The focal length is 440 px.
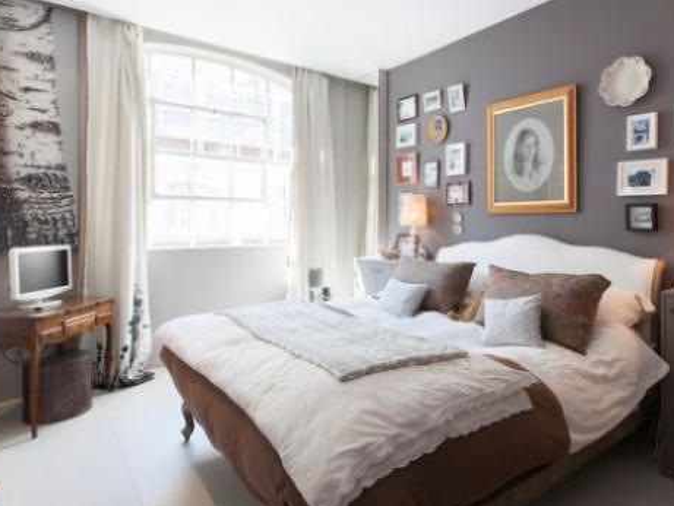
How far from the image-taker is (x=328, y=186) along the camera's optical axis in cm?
469

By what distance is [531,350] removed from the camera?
6.81 feet

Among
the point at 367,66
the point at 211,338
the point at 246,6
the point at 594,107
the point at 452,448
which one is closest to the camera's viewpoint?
the point at 452,448

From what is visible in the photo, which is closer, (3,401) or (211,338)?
(211,338)

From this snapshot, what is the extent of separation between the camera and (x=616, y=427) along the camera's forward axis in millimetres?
2069

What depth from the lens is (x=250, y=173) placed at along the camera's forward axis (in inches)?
175

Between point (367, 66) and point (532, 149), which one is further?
point (367, 66)

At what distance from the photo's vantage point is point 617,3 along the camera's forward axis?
8.52ft

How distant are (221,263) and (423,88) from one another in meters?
2.53

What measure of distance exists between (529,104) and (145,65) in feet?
10.3

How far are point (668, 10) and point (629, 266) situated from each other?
60.0 inches

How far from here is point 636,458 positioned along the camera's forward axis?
2223 millimetres

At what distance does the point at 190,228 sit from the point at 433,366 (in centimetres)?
310

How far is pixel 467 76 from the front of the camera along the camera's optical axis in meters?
3.62

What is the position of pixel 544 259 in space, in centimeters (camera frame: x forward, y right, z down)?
(290, 143, 4)

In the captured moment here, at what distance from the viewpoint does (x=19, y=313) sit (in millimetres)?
2894

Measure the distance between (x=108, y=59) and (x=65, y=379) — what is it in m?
2.39

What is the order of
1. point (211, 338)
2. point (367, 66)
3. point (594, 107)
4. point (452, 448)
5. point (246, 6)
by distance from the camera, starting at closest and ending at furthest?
point (452, 448)
point (211, 338)
point (594, 107)
point (246, 6)
point (367, 66)

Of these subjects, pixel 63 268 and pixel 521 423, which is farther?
pixel 63 268

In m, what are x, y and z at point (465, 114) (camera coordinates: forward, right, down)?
(3.66, 1.11, -1.19)

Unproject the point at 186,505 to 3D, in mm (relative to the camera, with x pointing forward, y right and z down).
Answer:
(2097, -671, 1138)

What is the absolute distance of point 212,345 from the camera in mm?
2157

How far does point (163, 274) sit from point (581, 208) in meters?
3.40
